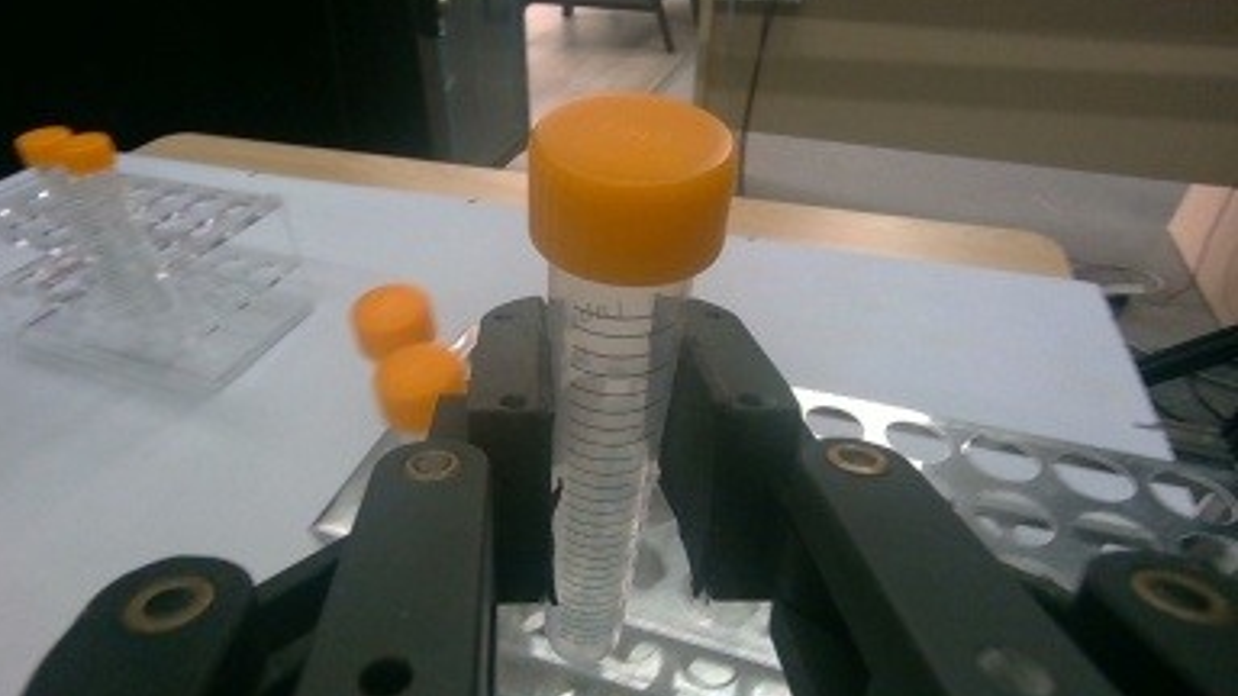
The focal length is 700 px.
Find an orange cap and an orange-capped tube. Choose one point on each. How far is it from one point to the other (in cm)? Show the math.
Orange cap: pixel (633, 153), depth ≈ 6.0 cm
Orange-capped tube: pixel (391, 310), depth ≈ 17.9 cm
Offset in the image plane ≈ 4.8 cm
Depth offset = 17.9 - 6.0 = 11.9 cm
Straight-line distance = sqrt(offset in the image plane^2 + depth offset^2) = sqrt(4.8^2 + 11.9^2) = 12.8 cm
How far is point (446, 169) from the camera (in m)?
0.614
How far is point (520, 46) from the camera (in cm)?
203.1
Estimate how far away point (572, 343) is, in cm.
7.3
